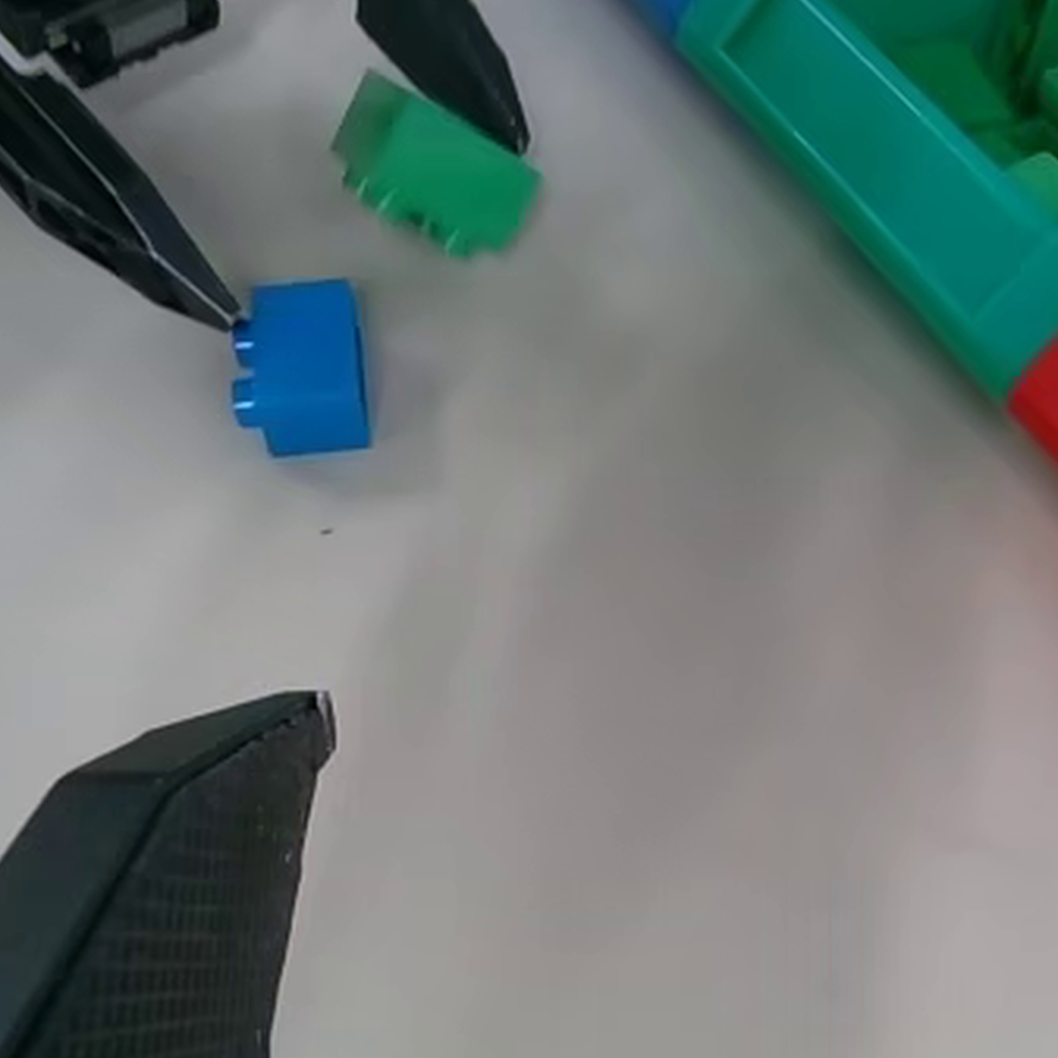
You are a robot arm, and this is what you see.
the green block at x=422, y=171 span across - 1.0 in.
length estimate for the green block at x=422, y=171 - 1.7 in.
